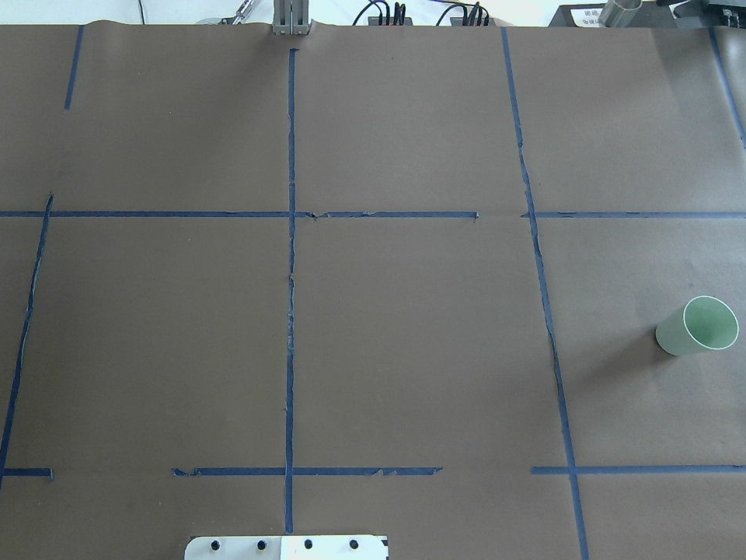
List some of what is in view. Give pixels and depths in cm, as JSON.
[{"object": "aluminium frame post", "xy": [291, 17], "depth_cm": 98.9}, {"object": "silver metal cylinder", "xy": [615, 13], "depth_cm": 107.6}]
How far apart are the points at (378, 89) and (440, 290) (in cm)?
39.6
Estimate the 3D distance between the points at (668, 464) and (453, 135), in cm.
60.7
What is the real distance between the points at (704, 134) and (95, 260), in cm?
108.3
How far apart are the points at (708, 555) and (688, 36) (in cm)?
91.8
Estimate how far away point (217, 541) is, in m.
0.714
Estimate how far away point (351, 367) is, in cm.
81.0
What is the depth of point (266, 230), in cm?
89.1
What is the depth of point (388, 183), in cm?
92.4
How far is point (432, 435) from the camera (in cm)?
78.0
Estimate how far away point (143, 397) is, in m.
0.792
